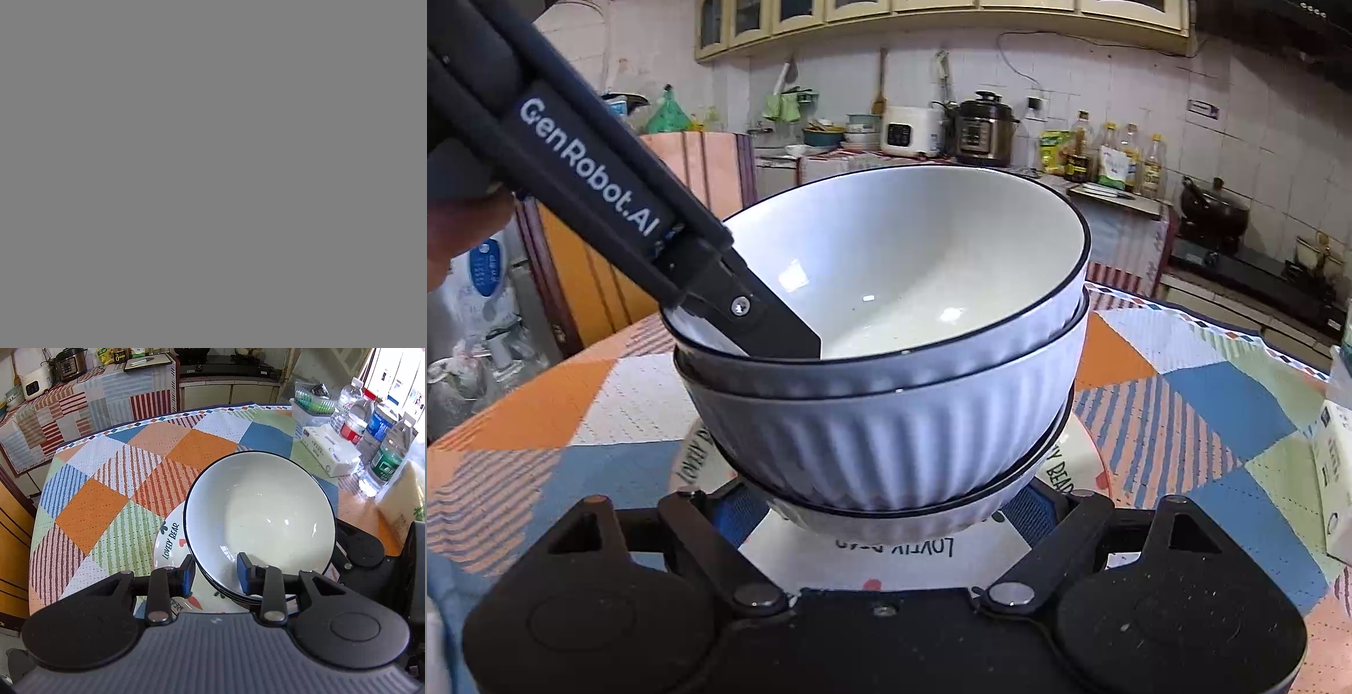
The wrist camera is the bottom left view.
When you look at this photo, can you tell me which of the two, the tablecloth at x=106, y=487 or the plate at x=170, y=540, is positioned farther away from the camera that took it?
The farther one is the tablecloth.

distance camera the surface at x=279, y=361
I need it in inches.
About 43.2 in from the camera.

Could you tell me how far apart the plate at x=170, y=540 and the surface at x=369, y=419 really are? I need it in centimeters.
roughly 47.8 cm

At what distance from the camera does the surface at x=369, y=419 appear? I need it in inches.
Approximately 12.2 in.

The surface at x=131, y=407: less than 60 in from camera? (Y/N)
Y.

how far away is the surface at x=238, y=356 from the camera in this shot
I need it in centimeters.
113.6 cm.

